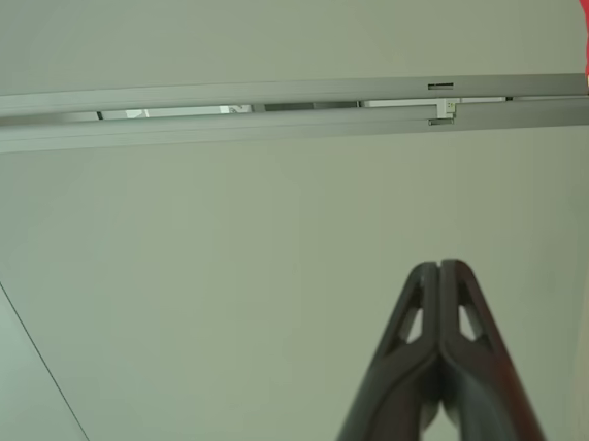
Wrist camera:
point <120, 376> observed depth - 82.3 centimeters.
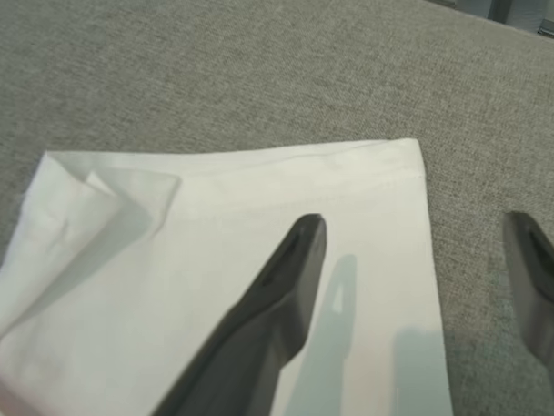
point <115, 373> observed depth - 13.1 centimeters.
